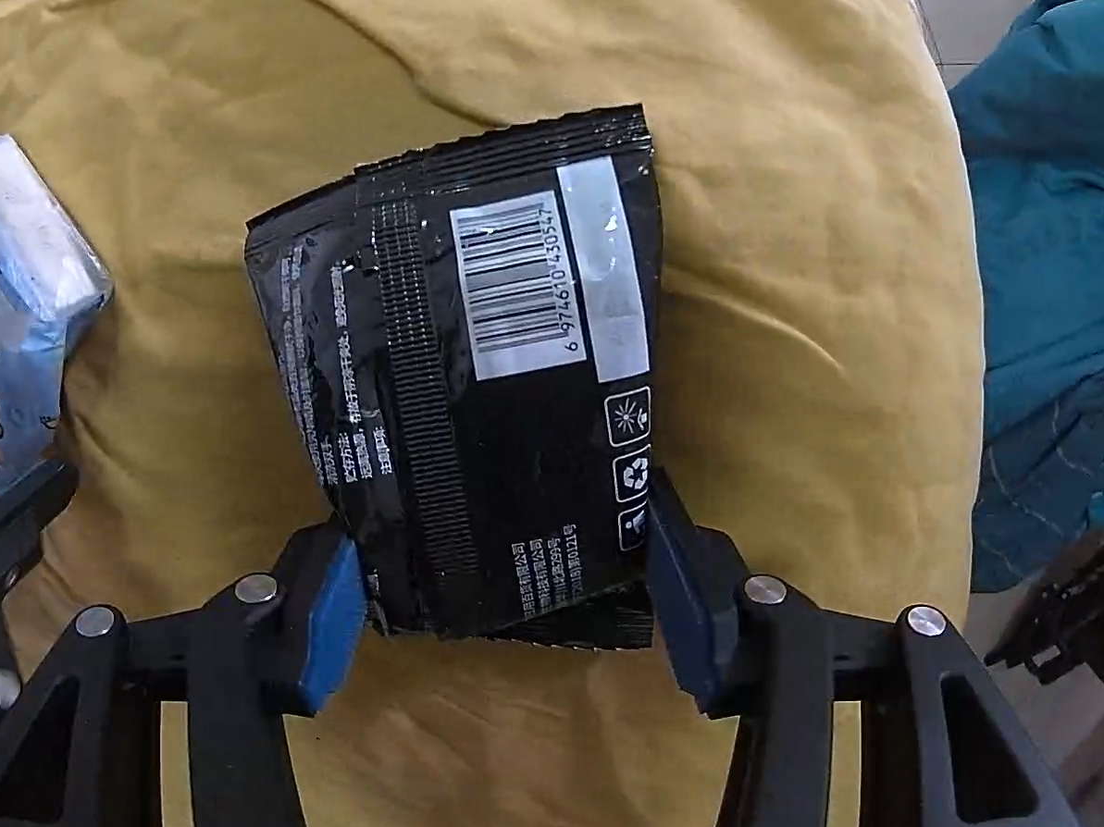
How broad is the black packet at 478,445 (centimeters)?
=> 6.2 cm.
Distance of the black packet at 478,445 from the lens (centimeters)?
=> 9.2 cm.
